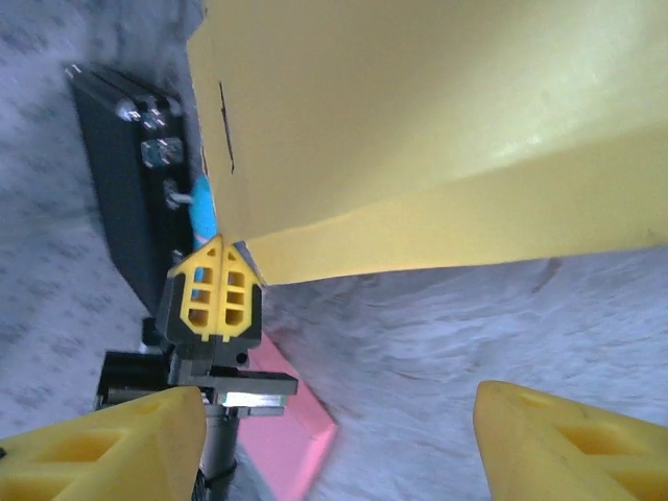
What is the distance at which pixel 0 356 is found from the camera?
64.2cm

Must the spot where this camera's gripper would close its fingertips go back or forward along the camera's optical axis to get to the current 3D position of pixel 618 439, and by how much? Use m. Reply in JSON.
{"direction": "back", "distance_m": 0.025}

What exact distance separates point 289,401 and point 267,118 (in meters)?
0.295

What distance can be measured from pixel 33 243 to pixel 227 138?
0.722 metres

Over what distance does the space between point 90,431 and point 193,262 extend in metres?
0.162

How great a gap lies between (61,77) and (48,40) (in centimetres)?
5.9

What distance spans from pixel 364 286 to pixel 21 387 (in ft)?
2.097

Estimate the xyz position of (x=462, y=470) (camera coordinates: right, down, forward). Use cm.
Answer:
(8.9, 15.4, 28.4)

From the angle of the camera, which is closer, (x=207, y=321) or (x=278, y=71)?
(x=278, y=71)

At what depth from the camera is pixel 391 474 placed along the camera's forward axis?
353mm

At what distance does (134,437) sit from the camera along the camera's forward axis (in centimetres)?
6.8

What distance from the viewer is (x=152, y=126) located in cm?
42.1

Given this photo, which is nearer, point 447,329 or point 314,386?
point 447,329

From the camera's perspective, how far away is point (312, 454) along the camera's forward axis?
0.413m

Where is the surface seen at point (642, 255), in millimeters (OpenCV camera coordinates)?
(126, 2, 165)

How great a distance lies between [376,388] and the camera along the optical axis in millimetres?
333

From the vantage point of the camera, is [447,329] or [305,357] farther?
[305,357]

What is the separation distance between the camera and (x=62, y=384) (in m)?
0.658

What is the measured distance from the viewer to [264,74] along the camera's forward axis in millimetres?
192

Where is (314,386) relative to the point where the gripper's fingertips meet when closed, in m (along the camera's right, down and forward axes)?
(-0.022, 0.102, 0.317)

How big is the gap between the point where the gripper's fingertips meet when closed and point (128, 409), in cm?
4.4

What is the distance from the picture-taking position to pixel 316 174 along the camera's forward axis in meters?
0.177

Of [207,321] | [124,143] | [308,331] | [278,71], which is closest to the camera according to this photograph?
[278,71]

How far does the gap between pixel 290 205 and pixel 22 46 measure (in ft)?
1.717

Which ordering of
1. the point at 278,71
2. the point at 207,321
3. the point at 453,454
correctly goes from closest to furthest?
the point at 278,71 → the point at 207,321 → the point at 453,454

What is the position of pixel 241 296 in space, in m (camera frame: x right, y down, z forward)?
(-0.054, 0.027, 0.236)

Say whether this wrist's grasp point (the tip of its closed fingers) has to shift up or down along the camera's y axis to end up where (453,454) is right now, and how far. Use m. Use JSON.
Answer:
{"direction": "down", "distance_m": 0.109}
